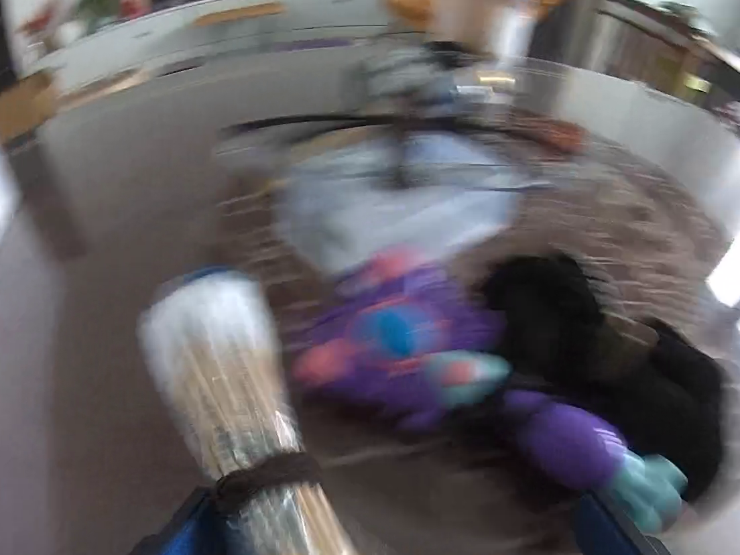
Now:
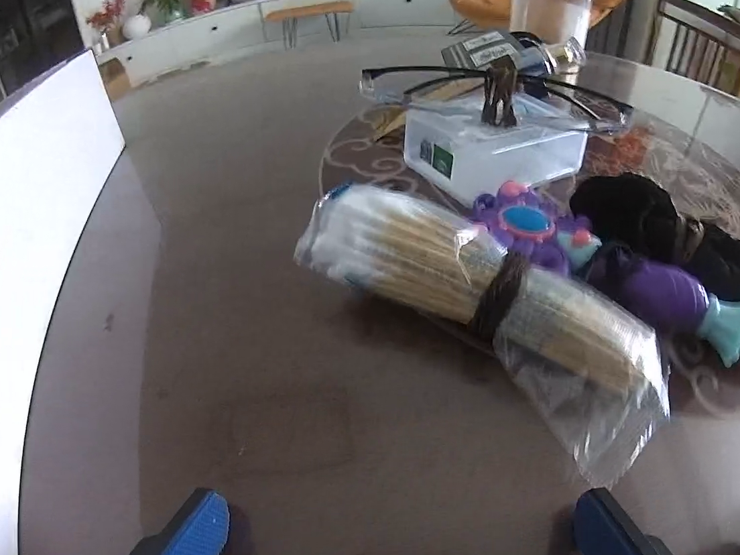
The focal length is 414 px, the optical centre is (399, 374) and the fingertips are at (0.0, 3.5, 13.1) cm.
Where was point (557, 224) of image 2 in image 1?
[440, 334]
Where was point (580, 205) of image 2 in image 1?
[488, 291]
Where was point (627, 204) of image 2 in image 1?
[545, 300]
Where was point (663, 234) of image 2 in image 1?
[584, 340]
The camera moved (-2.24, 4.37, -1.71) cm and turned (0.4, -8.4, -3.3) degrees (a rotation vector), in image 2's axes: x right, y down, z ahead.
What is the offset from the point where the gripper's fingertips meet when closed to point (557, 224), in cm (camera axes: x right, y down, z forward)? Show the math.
In image 1: (440, 334)
Lens distortion: too large to triangulate
Depth by eye ~ 14.5 cm
Right of the camera ~ 6.1 cm
Down from the camera ~ -5.8 cm
From the fingertips = (right, down, depth) - fingertips = (6.1, -5.8, 14.5) - (0.0, 3.5, 13.1) = (6.1, -9.3, 1.4) cm
Is that point where the fingertips would close? no
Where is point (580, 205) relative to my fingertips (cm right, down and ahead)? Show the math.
In image 1: (488, 291)
Lens distortion: too large to triangulate
Depth by eye ~ 15.3 cm
Right of the camera ~ 7.7 cm
Down from the camera ~ -7.2 cm
From the fingertips = (right, down, depth) - fingertips = (7.7, -7.2, 15.3) - (0.0, 3.5, 13.1) = (7.7, -10.7, 2.2) cm
Is that point where the fingertips would close? no
